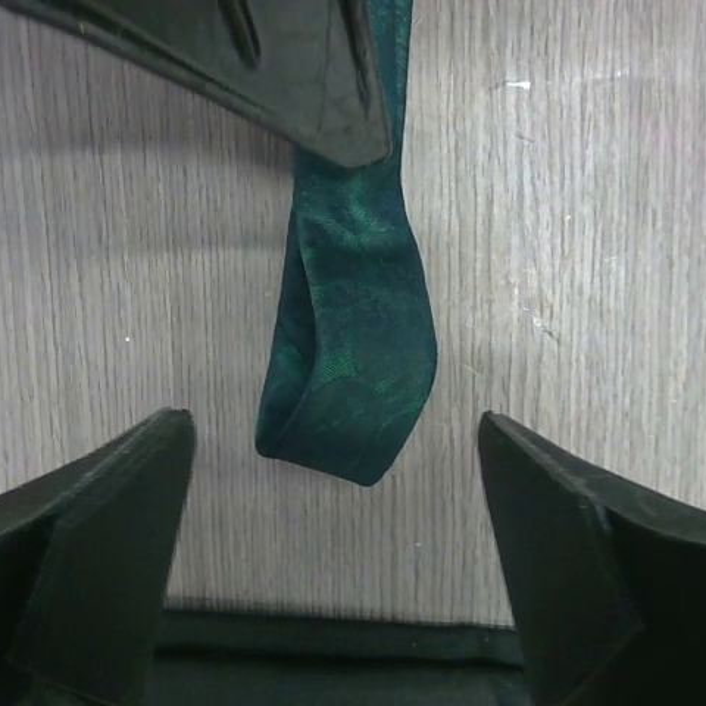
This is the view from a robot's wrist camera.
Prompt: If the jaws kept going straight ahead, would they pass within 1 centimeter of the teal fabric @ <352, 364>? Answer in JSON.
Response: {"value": false}

